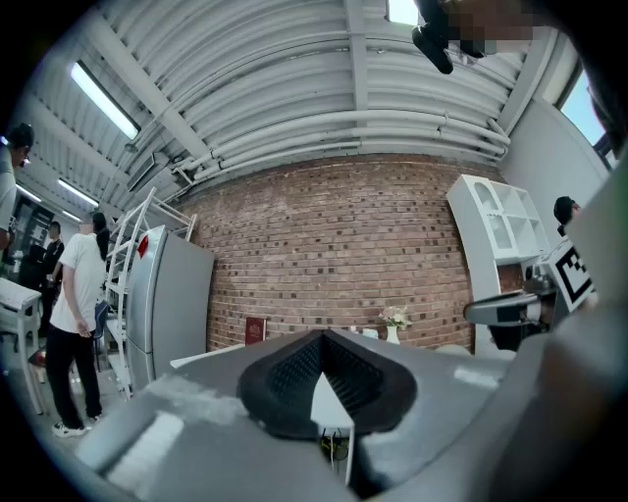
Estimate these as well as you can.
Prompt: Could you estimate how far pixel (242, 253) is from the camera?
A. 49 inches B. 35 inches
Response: A

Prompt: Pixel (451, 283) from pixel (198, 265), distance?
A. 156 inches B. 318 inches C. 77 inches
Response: C

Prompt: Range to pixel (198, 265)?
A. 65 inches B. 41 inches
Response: B

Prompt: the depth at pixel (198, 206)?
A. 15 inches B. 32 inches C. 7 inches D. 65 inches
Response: D

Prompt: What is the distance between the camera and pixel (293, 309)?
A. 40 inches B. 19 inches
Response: A

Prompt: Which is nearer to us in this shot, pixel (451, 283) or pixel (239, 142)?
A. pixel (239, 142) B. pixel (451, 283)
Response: B

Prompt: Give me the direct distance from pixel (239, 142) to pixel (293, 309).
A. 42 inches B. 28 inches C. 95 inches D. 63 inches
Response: D

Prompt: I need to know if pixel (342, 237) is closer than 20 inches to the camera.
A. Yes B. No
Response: B

